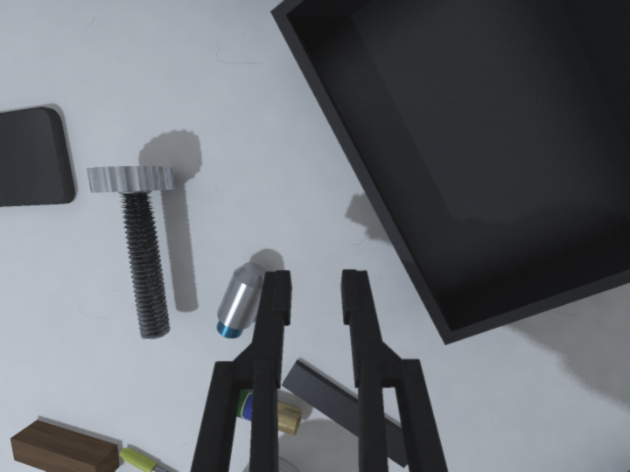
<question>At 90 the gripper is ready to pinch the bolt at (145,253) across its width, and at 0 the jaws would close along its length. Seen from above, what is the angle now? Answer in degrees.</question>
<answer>89</answer>
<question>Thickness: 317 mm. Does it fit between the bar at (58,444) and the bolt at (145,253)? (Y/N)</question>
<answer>N</answer>
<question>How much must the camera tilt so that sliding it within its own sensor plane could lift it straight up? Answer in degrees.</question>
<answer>73</answer>
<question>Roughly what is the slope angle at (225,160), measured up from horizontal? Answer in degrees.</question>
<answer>0</answer>
